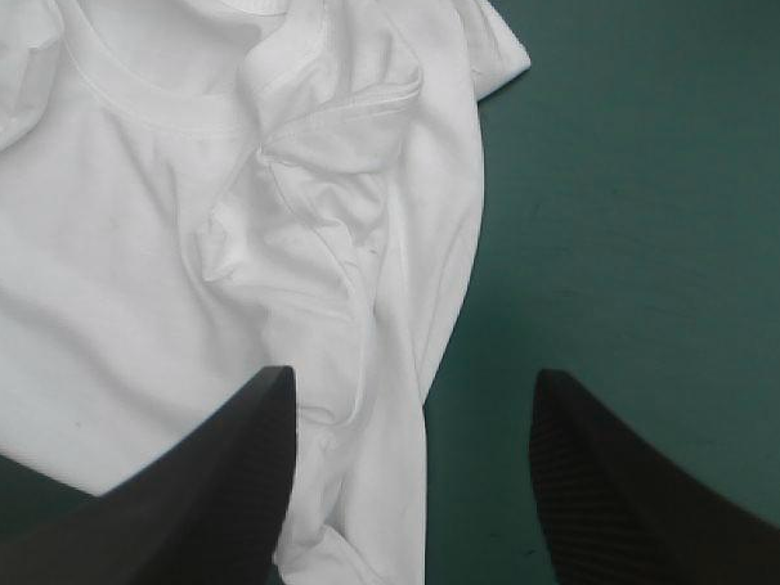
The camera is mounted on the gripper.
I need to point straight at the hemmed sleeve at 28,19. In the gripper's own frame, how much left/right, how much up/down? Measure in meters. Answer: It's 0.208 m to the left and 0.065 m up.
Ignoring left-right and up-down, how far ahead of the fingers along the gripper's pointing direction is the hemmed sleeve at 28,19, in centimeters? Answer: 26.7 cm or so.
